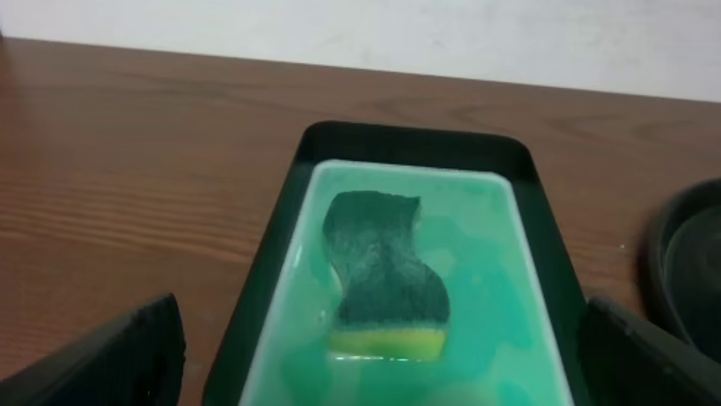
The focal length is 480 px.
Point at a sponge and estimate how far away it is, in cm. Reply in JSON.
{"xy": [393, 314], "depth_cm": 25.5}
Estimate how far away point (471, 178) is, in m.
0.413
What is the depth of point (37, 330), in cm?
26.7
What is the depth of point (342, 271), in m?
0.292
